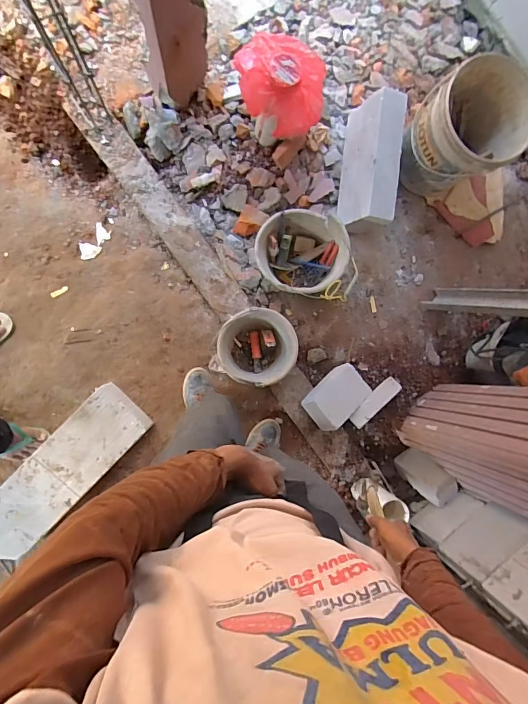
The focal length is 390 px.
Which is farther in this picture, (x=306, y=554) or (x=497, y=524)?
(x=497, y=524)

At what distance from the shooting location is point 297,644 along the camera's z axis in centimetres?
22.1

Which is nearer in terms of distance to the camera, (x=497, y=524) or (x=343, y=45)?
(x=497, y=524)

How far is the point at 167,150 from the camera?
4.354 ft

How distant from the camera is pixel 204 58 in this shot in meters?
1.23

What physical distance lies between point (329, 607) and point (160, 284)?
4.097 ft

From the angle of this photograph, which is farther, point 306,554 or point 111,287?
point 111,287

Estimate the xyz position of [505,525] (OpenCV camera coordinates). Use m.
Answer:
(0.678, 0.487, 1.097)

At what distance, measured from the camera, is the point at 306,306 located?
142.1 centimetres

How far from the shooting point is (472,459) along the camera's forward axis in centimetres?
102.0

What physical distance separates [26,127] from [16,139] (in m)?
0.06

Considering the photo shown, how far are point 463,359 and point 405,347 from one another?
240mm

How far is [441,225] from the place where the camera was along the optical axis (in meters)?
1.47

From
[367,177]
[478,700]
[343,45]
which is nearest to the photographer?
[478,700]

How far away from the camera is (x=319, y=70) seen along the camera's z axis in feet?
3.58

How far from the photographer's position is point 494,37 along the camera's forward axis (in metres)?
1.48

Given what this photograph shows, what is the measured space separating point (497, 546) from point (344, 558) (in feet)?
3.20

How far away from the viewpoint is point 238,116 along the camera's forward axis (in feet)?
4.48

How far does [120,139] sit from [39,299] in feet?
2.02

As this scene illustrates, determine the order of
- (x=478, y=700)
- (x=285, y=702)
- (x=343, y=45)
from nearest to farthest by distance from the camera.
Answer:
(x=285, y=702) → (x=478, y=700) → (x=343, y=45)

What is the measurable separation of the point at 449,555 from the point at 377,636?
1050 millimetres

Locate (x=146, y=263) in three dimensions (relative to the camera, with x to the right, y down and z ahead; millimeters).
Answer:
(-417, -316, 1386)

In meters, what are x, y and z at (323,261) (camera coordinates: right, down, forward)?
(0.206, -0.311, 1.345)
